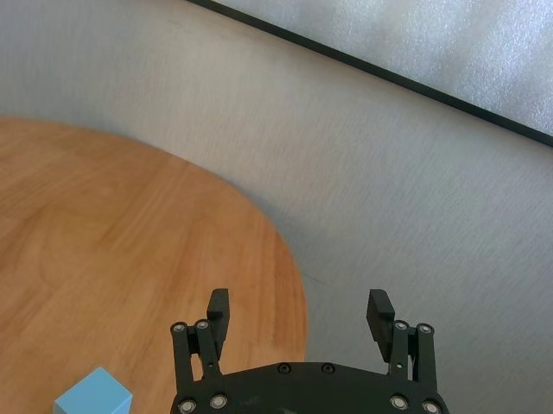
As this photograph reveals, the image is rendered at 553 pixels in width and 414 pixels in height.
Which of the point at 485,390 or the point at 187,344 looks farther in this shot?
the point at 485,390

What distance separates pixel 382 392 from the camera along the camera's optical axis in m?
0.10

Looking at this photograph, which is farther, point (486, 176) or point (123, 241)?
point (486, 176)

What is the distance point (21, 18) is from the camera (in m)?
0.57

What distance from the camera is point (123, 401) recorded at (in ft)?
0.67

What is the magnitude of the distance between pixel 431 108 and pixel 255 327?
1.213 ft

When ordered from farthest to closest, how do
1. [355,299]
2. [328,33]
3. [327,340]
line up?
1. [327,340]
2. [355,299]
3. [328,33]

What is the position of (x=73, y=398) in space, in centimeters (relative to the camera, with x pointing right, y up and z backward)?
(-11.9, -11.1, -19.7)

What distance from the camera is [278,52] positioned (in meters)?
0.49

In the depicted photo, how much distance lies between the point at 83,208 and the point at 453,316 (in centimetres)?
59.1

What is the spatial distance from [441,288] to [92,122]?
0.68 metres

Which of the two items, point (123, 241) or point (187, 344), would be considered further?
point (123, 241)

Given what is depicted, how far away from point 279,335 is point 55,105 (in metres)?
0.59

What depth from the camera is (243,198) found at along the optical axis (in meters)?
0.55

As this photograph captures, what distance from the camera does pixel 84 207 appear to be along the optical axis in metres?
0.40

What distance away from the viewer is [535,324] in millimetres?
548

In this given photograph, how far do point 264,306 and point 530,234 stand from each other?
0.41 meters

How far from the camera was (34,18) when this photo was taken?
1.856 ft

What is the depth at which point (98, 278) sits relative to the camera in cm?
31.6

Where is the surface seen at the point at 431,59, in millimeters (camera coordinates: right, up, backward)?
(196, 189, -427)

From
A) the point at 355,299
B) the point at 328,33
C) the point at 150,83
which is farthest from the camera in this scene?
the point at 355,299

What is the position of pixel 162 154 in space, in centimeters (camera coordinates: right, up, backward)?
(-19.6, 9.3, -58.3)

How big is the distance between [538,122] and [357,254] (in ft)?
1.02
